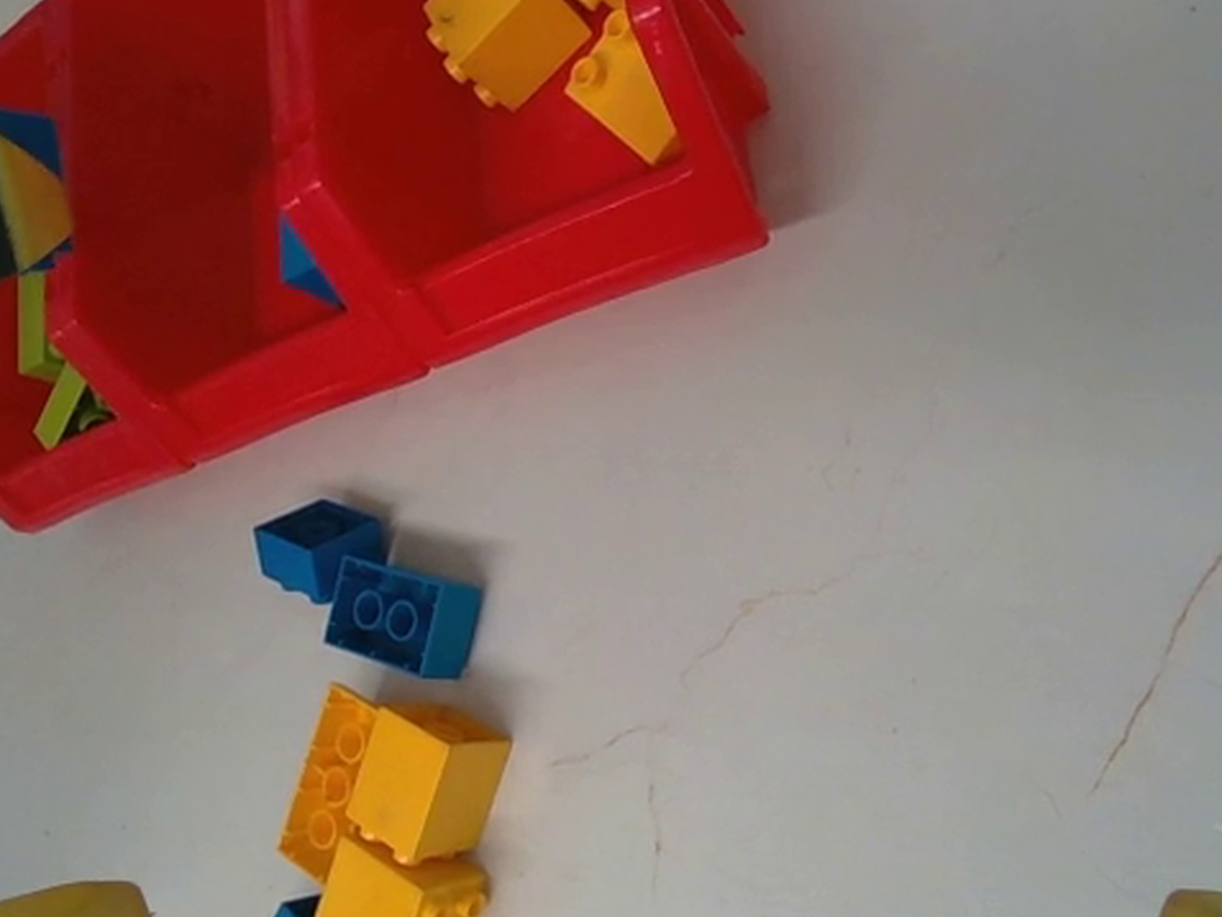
**Cropping away the half of the image without the blue brick at (406, 621), which half would be kept, right or left?**
left

**Which vertical rule-of-thirds line is the blue brick at (406, 621) nearer to: right or left?**
left

